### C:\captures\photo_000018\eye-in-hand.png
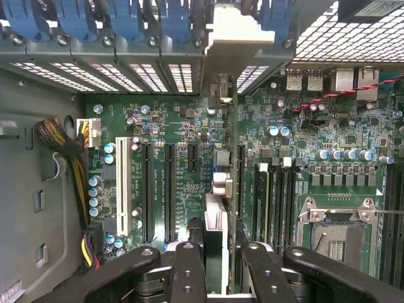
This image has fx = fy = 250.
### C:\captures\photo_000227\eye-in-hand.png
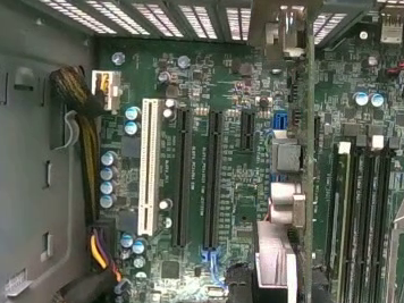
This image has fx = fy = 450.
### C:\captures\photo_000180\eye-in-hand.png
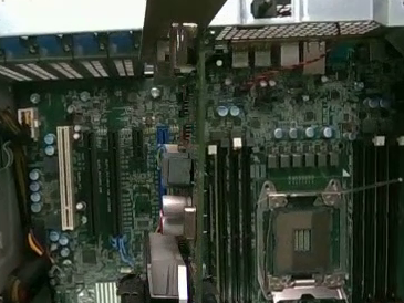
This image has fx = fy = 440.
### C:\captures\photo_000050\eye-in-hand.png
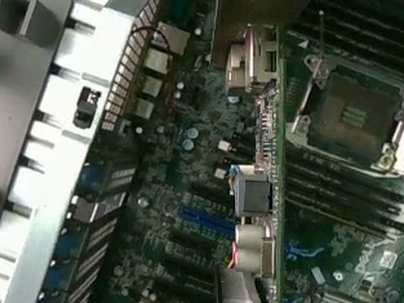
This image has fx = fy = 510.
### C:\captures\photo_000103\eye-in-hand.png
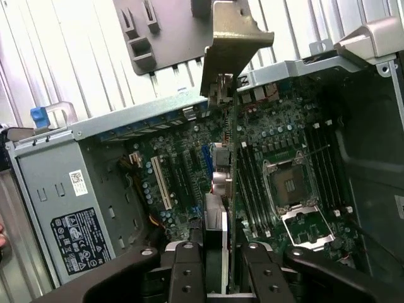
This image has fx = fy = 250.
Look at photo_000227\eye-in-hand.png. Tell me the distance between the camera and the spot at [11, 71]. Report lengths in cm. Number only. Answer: 20.2
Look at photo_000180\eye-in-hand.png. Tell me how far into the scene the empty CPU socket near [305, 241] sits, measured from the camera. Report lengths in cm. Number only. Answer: 38.8
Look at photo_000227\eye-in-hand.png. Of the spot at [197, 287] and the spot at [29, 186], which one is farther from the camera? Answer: spot at [197, 287]
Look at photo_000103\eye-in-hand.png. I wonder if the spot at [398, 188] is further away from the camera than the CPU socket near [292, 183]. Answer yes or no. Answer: No.
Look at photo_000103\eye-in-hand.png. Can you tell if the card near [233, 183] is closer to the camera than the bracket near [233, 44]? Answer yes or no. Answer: No.
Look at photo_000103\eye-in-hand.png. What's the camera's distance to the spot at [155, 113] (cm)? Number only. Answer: 24.8
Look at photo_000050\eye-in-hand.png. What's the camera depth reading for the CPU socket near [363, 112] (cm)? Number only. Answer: 39.6
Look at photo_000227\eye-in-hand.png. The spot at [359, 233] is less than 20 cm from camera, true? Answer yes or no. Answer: No.
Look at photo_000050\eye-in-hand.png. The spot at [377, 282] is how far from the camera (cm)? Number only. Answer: 39.6
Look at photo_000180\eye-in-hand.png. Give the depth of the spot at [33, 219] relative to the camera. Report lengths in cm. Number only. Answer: 35.2
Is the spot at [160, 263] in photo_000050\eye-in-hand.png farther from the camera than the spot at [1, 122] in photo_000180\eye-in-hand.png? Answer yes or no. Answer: Yes.
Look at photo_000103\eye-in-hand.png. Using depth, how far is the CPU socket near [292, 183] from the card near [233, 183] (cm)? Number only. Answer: 30.4
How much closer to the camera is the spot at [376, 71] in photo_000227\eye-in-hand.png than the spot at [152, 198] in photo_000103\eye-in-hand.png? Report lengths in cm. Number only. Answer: 12.7
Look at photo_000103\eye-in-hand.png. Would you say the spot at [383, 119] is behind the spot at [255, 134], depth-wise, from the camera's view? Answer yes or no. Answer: No.
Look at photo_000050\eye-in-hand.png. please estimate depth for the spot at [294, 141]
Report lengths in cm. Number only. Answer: 39.9
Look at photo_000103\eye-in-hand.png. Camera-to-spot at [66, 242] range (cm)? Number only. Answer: 26.2
